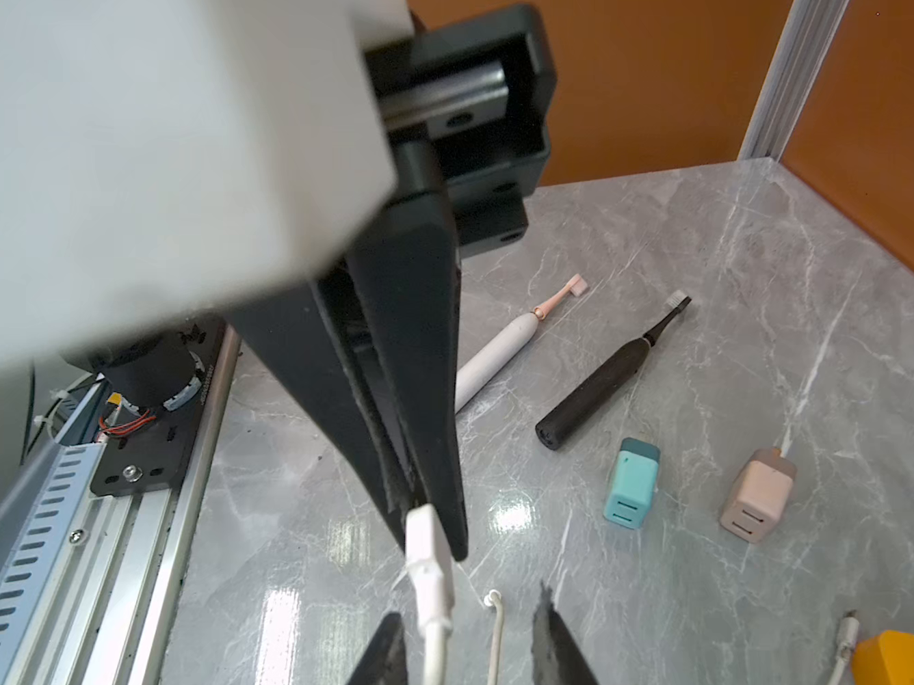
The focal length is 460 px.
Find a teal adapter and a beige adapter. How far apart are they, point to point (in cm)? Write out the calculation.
Teal adapter: at (629, 500), depth ≈ 30.4 cm
Beige adapter: at (761, 489), depth ≈ 30.0 cm
Offset in the image plane ≈ 8.5 cm
Depth offset = 30.4 - 30.0 = 0.4 cm
Total distance = sqrt(offset in the image plane^2 + depth offset^2) = sqrt(8.5^2 + 0.4^2) = 8.5 cm
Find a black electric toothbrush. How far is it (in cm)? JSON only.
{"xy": [565, 418], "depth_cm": 36.7}
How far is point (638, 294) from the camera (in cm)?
48.6
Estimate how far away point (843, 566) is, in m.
0.31
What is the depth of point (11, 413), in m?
0.43
